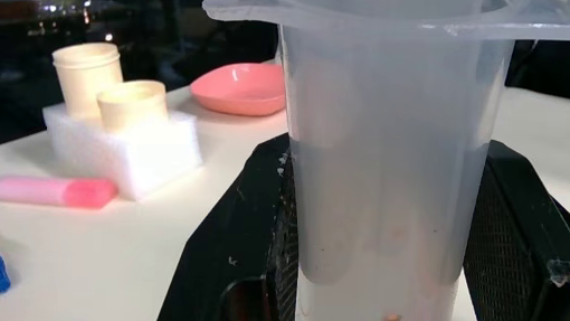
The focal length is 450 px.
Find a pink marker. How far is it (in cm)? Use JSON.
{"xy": [48, 189], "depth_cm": 39.7}
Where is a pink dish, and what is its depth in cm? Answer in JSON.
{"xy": [244, 87], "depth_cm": 65.2}
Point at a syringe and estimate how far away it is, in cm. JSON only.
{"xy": [388, 176], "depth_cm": 7.0}
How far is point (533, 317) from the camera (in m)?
0.061
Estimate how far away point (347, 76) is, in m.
0.064
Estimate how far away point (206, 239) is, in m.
0.066
